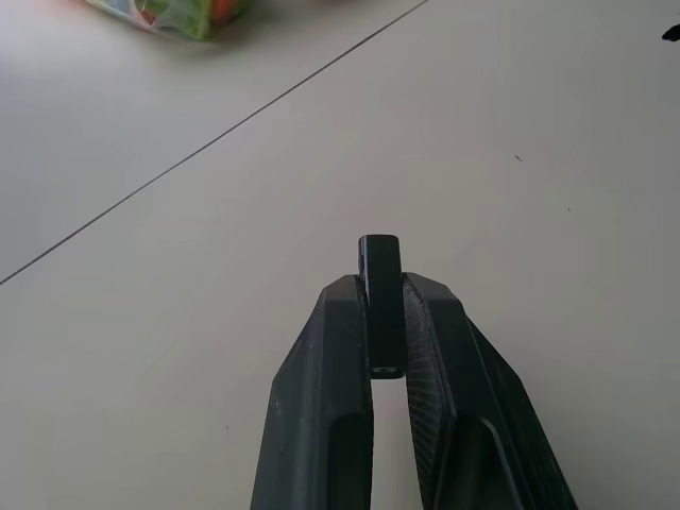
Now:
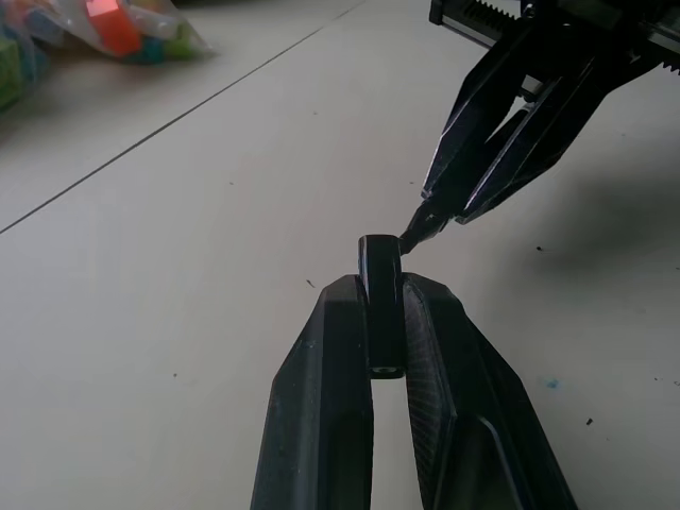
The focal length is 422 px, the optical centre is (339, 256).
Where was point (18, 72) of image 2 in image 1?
out of view
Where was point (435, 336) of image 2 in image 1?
on the gripper
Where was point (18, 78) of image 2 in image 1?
out of view
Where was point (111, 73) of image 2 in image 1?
out of view
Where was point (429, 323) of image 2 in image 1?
on the gripper
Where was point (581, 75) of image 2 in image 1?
out of view
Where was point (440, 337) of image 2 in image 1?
on the gripper
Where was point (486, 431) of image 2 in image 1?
on the gripper
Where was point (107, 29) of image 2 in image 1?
out of view
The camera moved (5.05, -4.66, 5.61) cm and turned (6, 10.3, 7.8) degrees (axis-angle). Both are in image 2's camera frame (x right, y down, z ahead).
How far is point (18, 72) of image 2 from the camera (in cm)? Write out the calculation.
Same point in image 1: out of view, so can't triangulate
Depth by eye ≈ 22.3 cm
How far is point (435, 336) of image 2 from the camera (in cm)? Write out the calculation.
Same point in image 1: it moves with the camera, so can't triangulate
Depth by eye ≈ 7.0 cm
